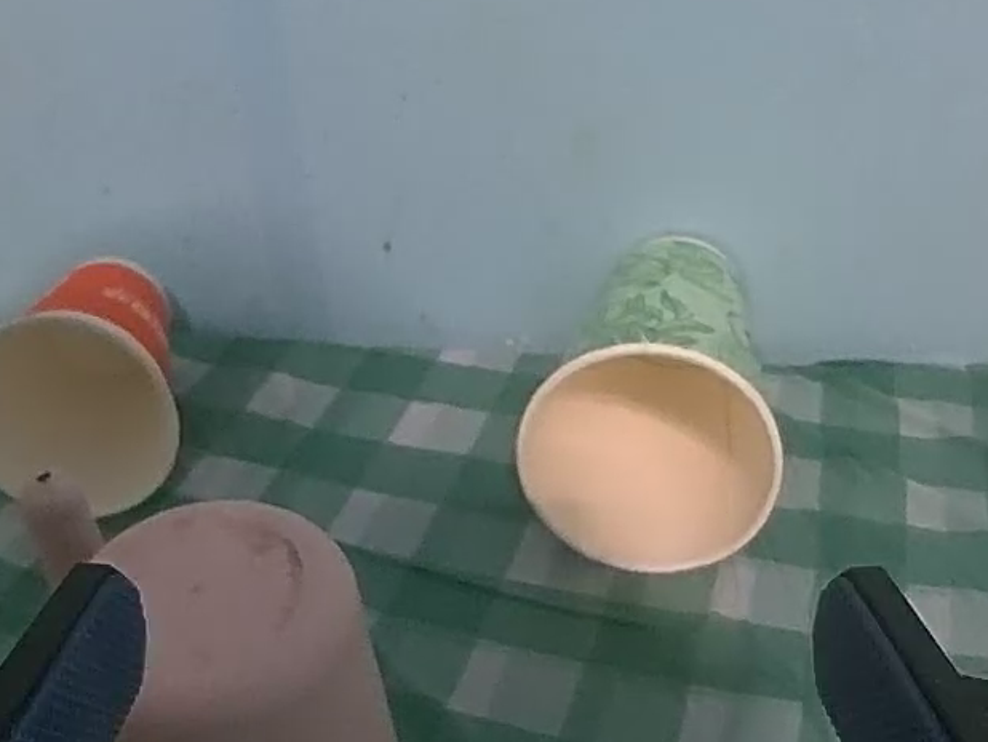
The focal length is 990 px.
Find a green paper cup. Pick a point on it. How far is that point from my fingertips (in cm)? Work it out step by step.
Where the fingertips would meet: pixel (493, 598), depth ≈ 12.9 cm
Green paper cup: pixel (649, 458), depth ≈ 37.1 cm
Forward = object depth − fingertip depth = 37.1 − 12.9 = 24.2 cm
Right of the fingertips ≈ 6.2 cm
Down from the fingertips ≈ 1.4 cm
Total distance = √(forward² + right² + down²) = √(24.2² + 6.2² + 1.4²) = 25.0 cm
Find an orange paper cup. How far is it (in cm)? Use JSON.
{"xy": [72, 386], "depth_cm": 35.7}
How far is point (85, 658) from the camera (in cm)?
9.3
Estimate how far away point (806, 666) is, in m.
0.287
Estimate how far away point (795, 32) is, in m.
0.360
